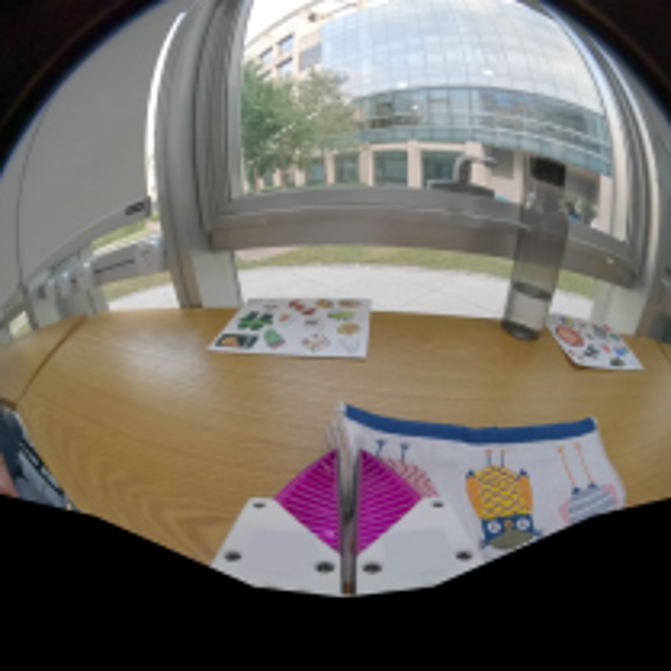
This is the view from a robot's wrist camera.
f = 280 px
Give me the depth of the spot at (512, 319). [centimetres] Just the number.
33.2
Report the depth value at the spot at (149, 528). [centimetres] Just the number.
14.3
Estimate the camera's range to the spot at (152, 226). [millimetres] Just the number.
437
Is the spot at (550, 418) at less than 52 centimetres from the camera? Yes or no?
Yes
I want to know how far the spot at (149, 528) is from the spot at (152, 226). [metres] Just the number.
0.519
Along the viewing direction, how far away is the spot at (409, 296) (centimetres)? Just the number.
54.9
